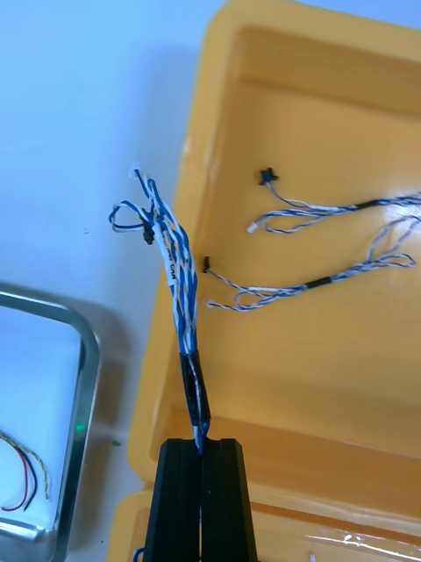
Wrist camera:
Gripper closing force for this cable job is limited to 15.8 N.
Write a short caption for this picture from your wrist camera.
Gripper holding a twisted wire harness

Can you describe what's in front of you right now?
My dark gripper fingers are holding a bundle of blue and white twisted wires with a black wrapped section. Behind it is a yellow-orange bin with similar wire bundles inside, and part of another such bin shows at the bottom. A metal tray with a few thin coloured wires sits to the left on a pale surface.

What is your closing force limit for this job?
15.8 N

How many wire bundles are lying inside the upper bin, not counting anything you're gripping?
Two

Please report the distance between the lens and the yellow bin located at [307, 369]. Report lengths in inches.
11.4

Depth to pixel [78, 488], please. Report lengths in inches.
11.7

